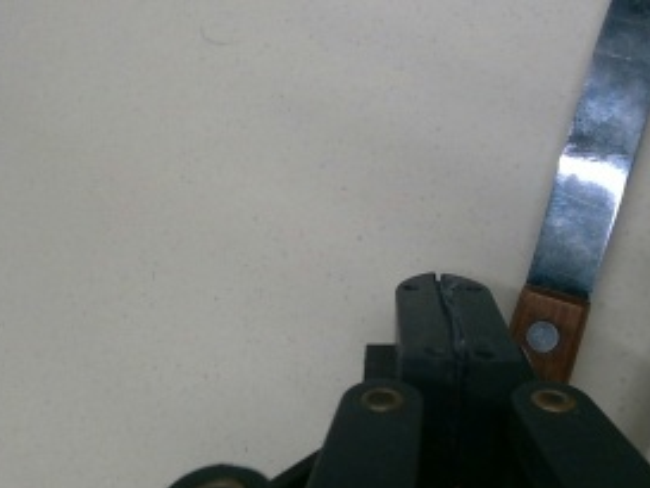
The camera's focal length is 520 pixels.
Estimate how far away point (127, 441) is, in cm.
12.9
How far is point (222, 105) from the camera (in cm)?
14.0
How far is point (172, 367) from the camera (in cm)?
13.0
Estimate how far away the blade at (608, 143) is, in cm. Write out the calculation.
Real size ≈ 1.4 cm
Endpoints: (569, 131), (635, 152)
Apparent size = √((635 - 569)² + (152 - 131)²) = 69 px
Depth = focal length × real size / apparent size = 520 × 1.4 / 69 = 10.6 cm
